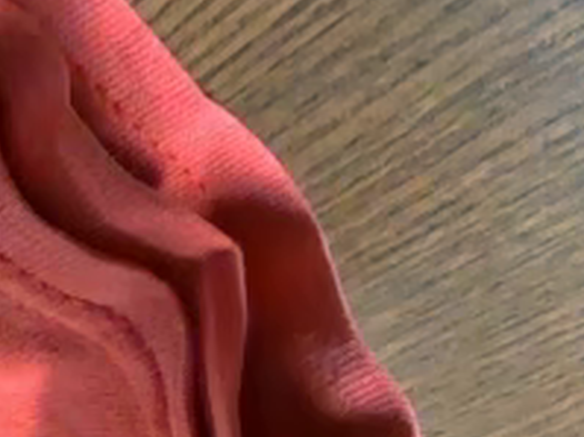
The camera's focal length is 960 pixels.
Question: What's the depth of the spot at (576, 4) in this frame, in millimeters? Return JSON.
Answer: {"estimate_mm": 101}

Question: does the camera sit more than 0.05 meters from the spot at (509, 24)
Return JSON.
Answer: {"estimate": true}

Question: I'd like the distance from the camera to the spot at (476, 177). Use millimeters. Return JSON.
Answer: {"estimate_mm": 114}

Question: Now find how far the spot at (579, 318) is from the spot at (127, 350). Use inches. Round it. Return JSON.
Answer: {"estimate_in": 2}

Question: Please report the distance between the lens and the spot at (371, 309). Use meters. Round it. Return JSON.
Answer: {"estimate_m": 0.13}

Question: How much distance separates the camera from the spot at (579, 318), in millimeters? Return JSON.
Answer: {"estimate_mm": 126}

